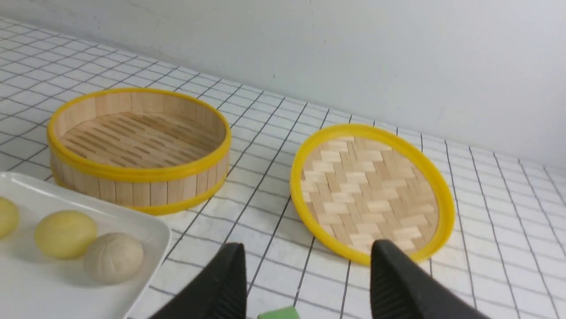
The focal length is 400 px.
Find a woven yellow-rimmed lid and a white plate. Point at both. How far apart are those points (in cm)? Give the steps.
Woven yellow-rimmed lid: pixel (370, 191), depth ≈ 55.1 cm
White plate: pixel (47, 289), depth ≈ 37.0 cm
Gap in the image plane ≈ 34.2 cm
Depth gap = 55.1 - 37.0 = 18.1 cm
Straight-line distance = √(gap in the image plane² + depth gap²) = √(34.2² + 18.1²) = 38.7 cm
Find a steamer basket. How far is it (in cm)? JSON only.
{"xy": [138, 140], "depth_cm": 56.3}
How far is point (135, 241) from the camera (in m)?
0.39
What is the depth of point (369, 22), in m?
0.73
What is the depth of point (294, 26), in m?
0.78
